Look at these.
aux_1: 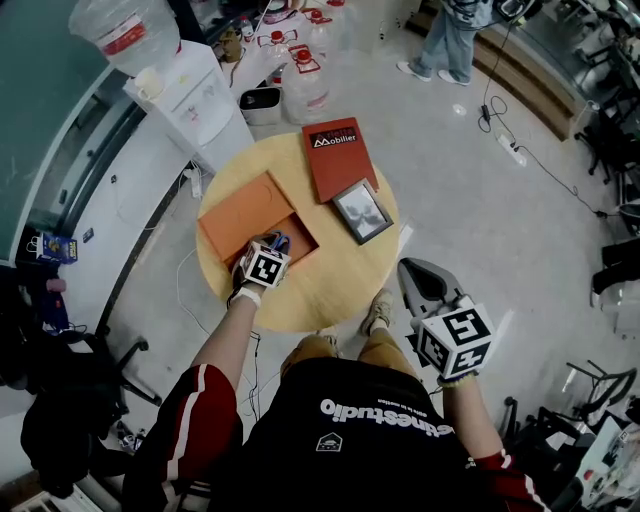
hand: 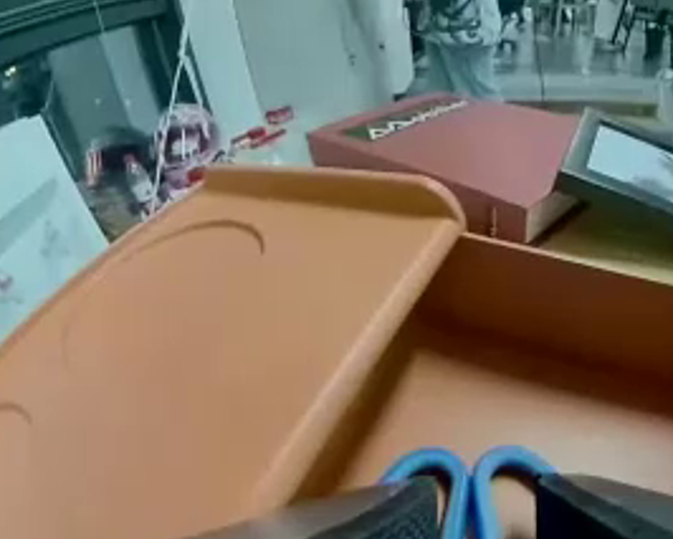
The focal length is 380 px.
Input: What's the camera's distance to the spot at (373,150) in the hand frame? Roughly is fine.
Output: Looks like 311 millimetres.
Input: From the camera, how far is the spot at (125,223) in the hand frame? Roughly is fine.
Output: Close to 1158 millimetres.
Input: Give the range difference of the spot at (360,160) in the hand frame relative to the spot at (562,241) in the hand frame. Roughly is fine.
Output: The spot at (360,160) in the hand frame sits 119 millimetres further back.
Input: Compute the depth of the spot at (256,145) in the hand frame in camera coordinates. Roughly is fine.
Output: Approximately 1361 millimetres.
